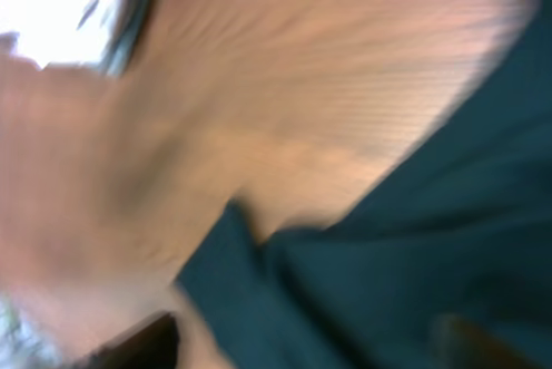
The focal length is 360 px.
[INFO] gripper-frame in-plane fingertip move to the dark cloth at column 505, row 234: right: 145 millimetres; down: 63 millimetres
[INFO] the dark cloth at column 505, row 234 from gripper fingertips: 226 millimetres
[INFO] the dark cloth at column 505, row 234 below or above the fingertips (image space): above
